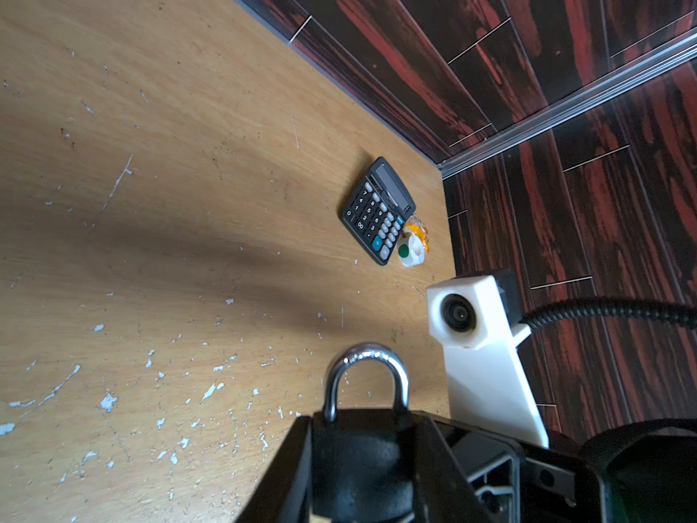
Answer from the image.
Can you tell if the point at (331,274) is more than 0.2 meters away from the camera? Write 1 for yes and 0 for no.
1
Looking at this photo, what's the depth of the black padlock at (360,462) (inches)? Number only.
3.2
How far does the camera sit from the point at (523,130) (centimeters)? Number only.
69.3
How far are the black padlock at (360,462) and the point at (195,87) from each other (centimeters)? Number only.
39.3
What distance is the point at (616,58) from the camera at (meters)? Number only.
0.549
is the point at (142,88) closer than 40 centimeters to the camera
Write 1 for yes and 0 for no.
1
